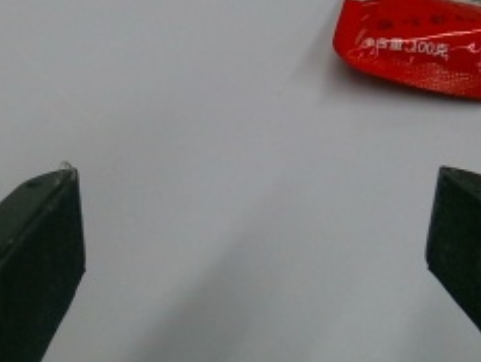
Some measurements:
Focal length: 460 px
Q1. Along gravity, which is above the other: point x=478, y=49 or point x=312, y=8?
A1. point x=478, y=49

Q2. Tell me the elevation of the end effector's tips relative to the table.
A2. 5.5 centimeters

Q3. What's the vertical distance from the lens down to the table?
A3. 15.1 centimeters

